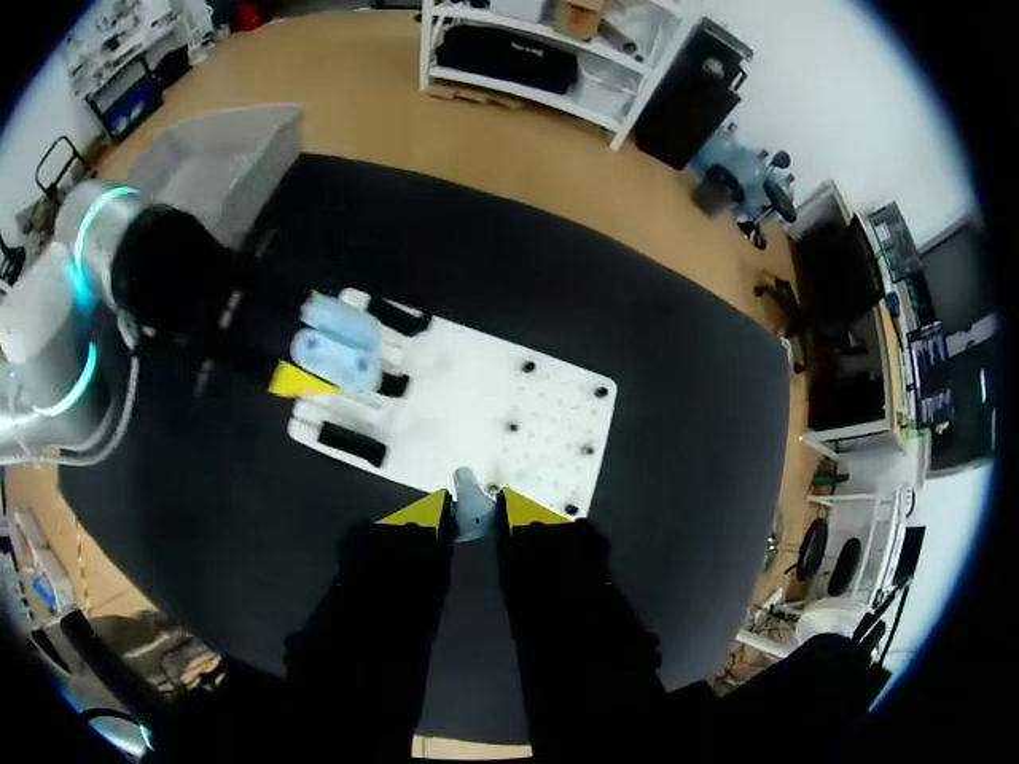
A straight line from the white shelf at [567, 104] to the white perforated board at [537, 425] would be 71.2 in long.
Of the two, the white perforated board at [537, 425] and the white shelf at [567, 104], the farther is the white shelf.
